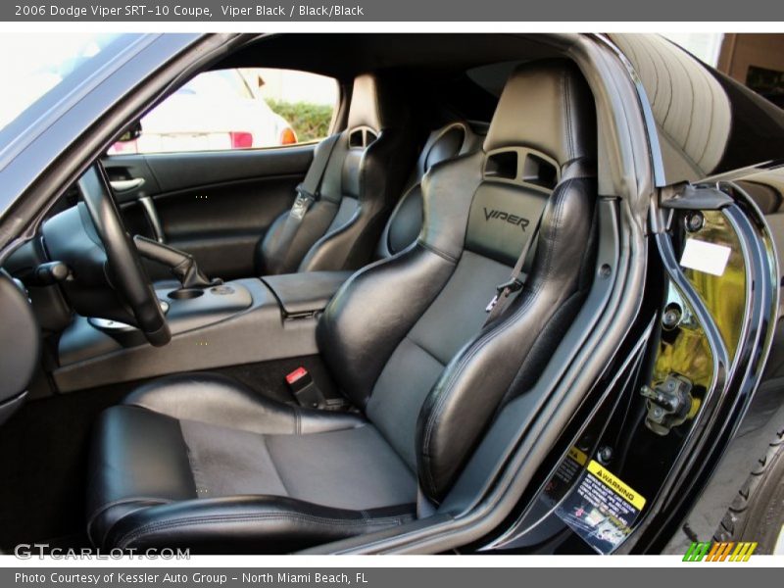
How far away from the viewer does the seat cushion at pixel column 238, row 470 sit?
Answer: Roughly 1.48 metres.
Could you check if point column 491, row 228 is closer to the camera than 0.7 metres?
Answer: No.
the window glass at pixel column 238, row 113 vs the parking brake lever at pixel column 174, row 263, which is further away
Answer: The window glass, it's more distant.
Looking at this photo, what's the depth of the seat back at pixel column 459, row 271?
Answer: About 1.62 metres from the camera.
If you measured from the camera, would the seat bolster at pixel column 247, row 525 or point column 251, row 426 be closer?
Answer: The seat bolster at pixel column 247, row 525.
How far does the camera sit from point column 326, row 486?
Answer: The depth is 1.50 metres.
